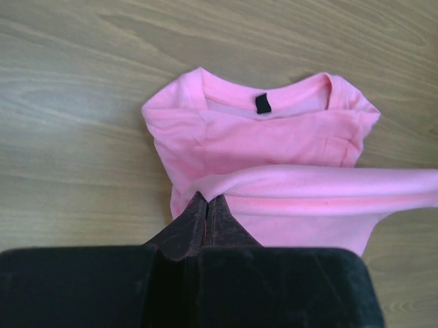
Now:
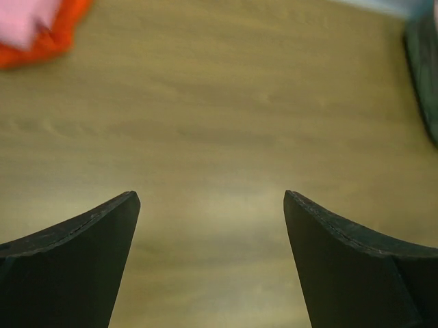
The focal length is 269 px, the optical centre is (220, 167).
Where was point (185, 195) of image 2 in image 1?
[141, 209]
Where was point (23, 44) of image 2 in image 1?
out of view
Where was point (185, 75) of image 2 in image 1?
[171, 22]
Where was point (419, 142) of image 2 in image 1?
out of view
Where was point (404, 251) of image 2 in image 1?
on the gripper
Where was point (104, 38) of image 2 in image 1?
out of view
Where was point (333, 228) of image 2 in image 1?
on the gripper
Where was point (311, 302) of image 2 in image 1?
on the gripper
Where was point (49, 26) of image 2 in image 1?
out of view
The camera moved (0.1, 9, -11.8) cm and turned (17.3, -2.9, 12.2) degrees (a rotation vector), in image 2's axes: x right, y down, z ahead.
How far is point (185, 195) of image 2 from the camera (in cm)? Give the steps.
Same point in image 1: (141, 209)
Lens distortion: small
Corrected for the turn = (141, 209) rotated by (-17.3, 2.9, -12.2) degrees = (169, 314)
Shift in y = 314 - 195 = 119 px
Pixels from centre = 314 - 167 = 147 px
Depth = (focal length × move down - pixels from centre × move ahead) / shift = (269 × 9 - 147 × (-11.8)) / 119 = (2421 - (-1734.6)) / 119 = 4155.6 / 119 = 34.9 cm
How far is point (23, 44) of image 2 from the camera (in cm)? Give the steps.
Same point in image 1: out of view, so can't triangulate
Estimated depth ≈ 30.3 cm
